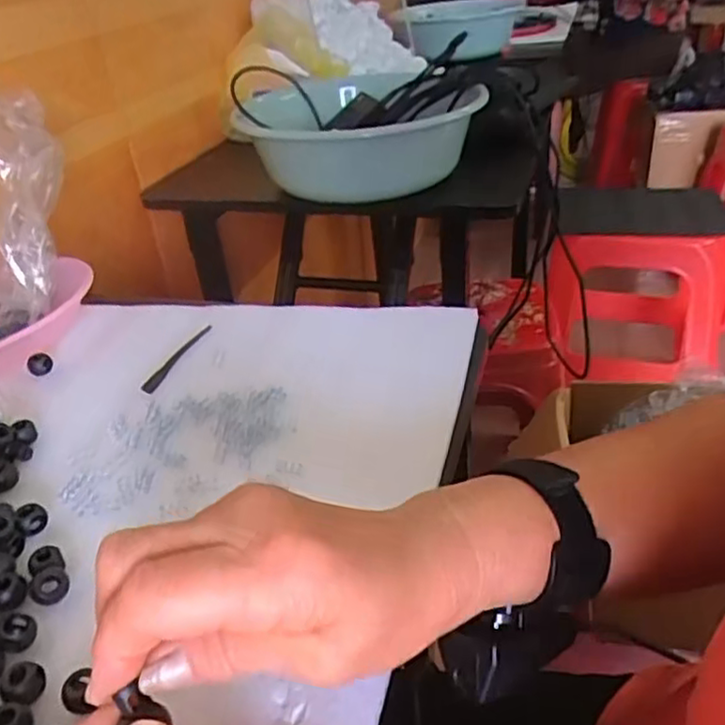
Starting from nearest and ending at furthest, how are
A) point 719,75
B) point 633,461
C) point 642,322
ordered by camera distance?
1. point 633,461
2. point 642,322
3. point 719,75

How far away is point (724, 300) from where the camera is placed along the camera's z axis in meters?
1.73

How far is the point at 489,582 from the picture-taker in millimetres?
260

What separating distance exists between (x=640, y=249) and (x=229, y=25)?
2.883 ft

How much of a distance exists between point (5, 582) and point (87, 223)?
636 mm

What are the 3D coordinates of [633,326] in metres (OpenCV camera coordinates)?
(0.703, -0.094, 1.748)

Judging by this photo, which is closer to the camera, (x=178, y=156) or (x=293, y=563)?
(x=293, y=563)

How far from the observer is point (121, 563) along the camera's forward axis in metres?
0.22

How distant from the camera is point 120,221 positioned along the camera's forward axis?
87.0cm

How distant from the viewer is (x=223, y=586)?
7.98 inches

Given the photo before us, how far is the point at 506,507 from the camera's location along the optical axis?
280mm

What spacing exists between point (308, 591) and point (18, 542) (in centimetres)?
23.5

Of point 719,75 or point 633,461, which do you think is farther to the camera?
point 719,75

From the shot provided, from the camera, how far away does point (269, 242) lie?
1154mm

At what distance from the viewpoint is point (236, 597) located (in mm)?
203

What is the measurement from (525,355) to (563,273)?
0.46 metres

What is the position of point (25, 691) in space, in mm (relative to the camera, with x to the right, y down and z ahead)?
(-142, 139, 285)

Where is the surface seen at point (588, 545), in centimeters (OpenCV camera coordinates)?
(9.9, 8.0, 29.6)

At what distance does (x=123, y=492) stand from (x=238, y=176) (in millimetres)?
732

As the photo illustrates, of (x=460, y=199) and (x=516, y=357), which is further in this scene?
(x=516, y=357)

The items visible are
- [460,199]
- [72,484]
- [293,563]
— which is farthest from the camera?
[460,199]

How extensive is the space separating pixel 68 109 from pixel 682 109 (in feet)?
6.03

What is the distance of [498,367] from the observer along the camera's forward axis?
106.6 centimetres
